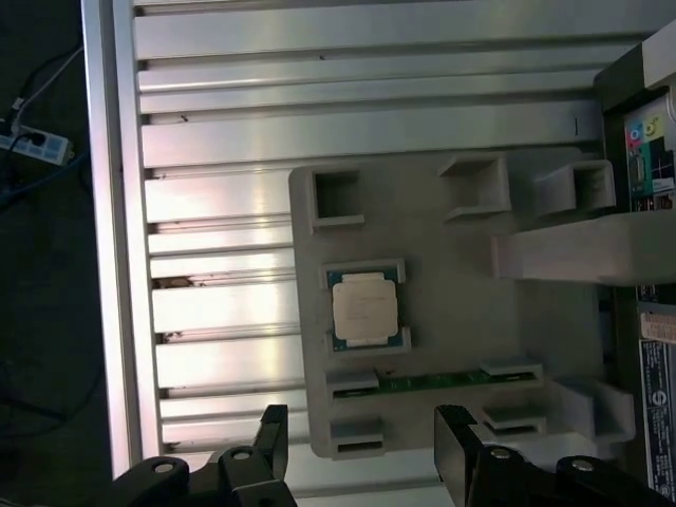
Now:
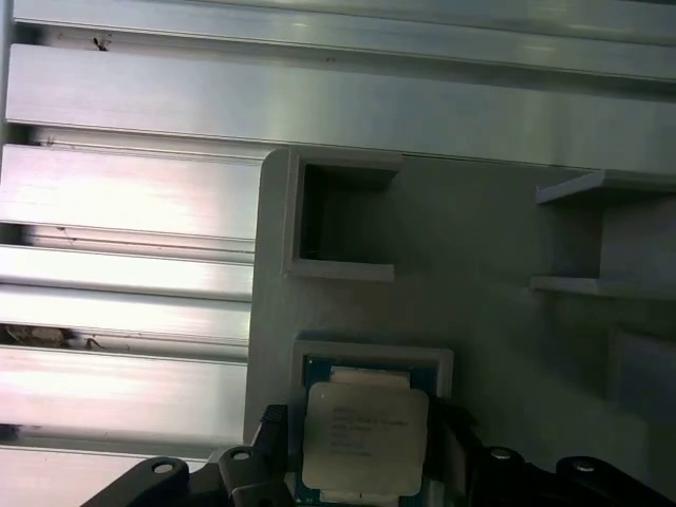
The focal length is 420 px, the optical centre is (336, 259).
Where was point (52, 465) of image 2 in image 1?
[190, 353]
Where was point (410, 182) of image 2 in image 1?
[364, 169]
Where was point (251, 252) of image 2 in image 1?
[286, 220]
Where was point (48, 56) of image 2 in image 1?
[158, 129]
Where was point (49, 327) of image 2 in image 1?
[179, 277]
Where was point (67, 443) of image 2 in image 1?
[196, 340]
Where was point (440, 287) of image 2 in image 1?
[389, 223]
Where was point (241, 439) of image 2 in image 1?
[292, 323]
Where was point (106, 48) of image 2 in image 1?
[187, 119]
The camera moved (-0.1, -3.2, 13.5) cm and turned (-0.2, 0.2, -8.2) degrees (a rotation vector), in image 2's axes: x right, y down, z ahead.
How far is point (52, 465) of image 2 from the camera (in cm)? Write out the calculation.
Match in image 1: (190, 353)
Lens distortion: small
With the camera's turn undone = (190, 353) rotated by (0.2, -0.2, 8.2) degrees = (177, 330)
Parallax in y = 330 - 465 = -135 px
Pixels from centre = 330 - 259 = 71 px
Depth = (focal length · move down - pixels from centre · move ahead) / parallax = (420 · (-3.2) - 71 · 13.5) / (-135) = (-1344 - 958.5) / (-135) = -2302.5 / (-135) = 17.1 cm
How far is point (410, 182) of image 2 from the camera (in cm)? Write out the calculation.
Match in image 1: (364, 169)
Lens distortion: small
With the camera's turn undone = (364, 169) rotated by (0.2, -0.2, 8.2) degrees = (375, 172)
Parallax in x = 375 - 410 = -35 px
Pixels from centre = 375 - 336 = 39 px
Depth = (focal length · move right - pixels from centre · move ahead) / parallax = (420 · (-0.1) - 39 · 13.5) / (-35) = (-42 - 526.5) / (-35) = -568.5 / (-35) = 16.2 cm
